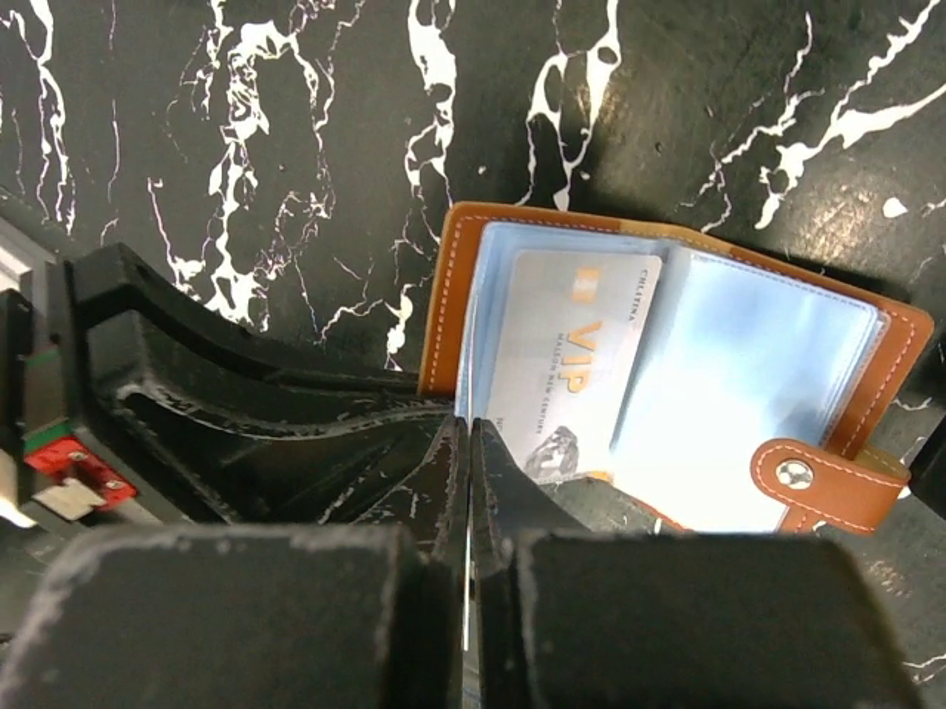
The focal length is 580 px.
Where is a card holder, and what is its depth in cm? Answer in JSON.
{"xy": [875, 338], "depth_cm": 16.4}
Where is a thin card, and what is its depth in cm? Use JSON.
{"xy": [580, 303], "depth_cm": 18.2}
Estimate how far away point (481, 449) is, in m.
0.119
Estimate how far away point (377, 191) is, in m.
0.236
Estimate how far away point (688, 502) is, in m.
0.205
